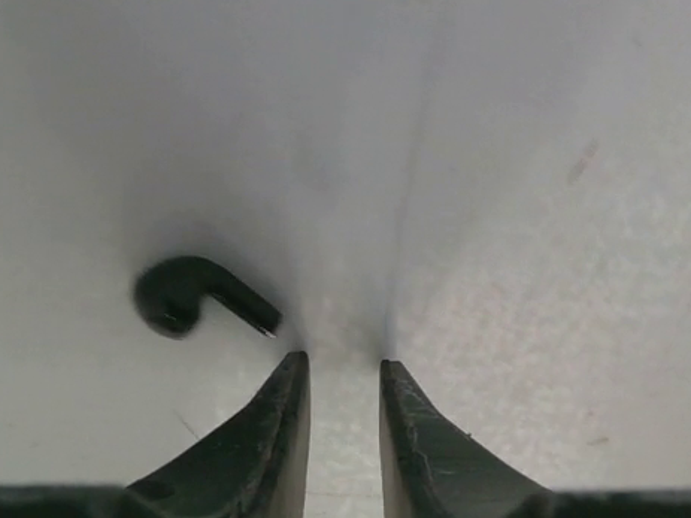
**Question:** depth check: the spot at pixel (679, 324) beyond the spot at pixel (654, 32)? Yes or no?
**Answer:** yes

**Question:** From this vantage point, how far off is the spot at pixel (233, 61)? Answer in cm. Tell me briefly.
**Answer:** Approximately 11.1 centimetres.

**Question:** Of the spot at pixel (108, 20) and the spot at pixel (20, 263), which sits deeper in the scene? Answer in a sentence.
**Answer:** My answer is the spot at pixel (20, 263).

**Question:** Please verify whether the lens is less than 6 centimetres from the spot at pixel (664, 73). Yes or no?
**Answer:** no

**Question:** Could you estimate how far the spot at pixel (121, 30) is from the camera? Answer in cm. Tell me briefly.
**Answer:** Around 10.6 centimetres.

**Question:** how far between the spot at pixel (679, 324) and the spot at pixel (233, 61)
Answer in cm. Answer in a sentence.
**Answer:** It's about 12.0 centimetres.

